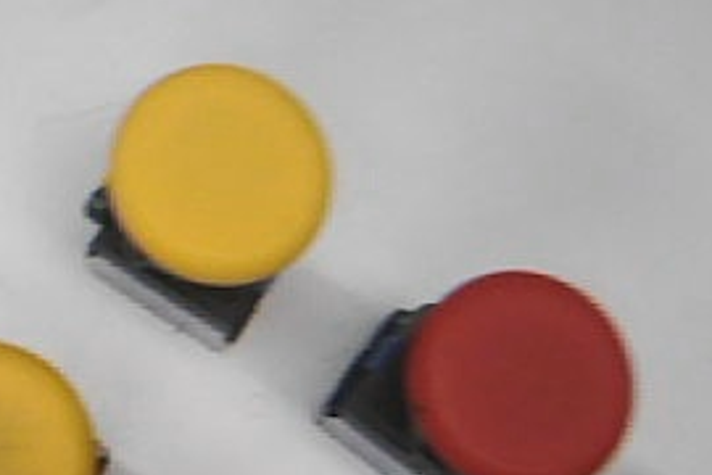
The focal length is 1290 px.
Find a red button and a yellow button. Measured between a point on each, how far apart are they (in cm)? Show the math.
Red button: pixel (518, 370), depth ≈ 21.5 cm
Yellow button: pixel (217, 186), depth ≈ 21.5 cm
Difference in the image plane ≈ 5.9 cm
Depth difference = 21.5 − 21.5 = 0.0 cm
Total distance = √(difference in the image plane² + depth difference²) = √(5.9² + 0.0²) = 5.9 cm
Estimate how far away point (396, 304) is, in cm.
29.1
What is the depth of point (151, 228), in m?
0.213
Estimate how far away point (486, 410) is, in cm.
21.4
